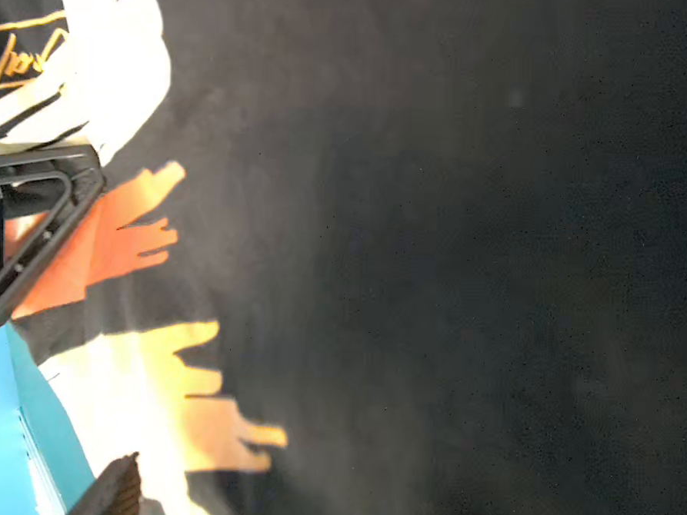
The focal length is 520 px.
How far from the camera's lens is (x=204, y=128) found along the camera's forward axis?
118 mm

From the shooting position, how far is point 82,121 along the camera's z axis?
0.17 m

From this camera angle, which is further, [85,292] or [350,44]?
[85,292]

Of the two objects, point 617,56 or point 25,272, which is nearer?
point 617,56

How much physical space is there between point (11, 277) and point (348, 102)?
0.15 m

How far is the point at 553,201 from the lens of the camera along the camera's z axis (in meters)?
0.07

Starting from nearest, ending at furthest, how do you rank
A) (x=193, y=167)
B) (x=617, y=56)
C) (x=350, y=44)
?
(x=617, y=56) < (x=350, y=44) < (x=193, y=167)

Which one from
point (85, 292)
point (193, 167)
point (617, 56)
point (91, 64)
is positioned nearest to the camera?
point (617, 56)

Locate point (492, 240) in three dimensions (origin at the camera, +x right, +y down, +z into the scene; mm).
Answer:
(23, -3, 83)

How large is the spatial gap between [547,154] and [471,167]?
1.1 centimetres

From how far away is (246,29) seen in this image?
3.92 inches

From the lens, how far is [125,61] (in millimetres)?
140

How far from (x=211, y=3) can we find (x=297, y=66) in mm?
28

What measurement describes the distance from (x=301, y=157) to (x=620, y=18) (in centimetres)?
5.6

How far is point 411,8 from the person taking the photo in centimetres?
7.7

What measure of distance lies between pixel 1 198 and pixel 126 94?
0.242 ft

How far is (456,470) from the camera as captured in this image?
9.9cm

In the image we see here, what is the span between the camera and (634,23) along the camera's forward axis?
0.205 ft

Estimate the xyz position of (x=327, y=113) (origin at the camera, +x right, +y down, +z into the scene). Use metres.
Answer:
(-0.003, -0.025, 0.093)

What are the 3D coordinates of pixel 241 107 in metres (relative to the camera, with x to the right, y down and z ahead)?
(-0.022, -0.030, 0.107)

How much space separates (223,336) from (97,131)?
86mm

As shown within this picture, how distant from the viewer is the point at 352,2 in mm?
83

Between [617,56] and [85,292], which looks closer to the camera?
[617,56]
